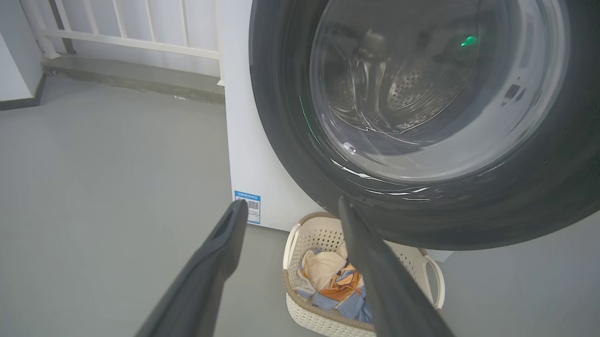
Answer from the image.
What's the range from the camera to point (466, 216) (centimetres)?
Around 40.2 centimetres.

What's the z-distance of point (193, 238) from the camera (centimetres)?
Around 60.0 centimetres.

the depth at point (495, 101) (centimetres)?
Around 37.5 centimetres.

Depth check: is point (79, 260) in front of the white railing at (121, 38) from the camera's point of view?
Yes.

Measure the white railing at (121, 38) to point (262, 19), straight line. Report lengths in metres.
Around 1.229 metres.

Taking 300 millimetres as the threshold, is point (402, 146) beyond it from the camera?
Yes.

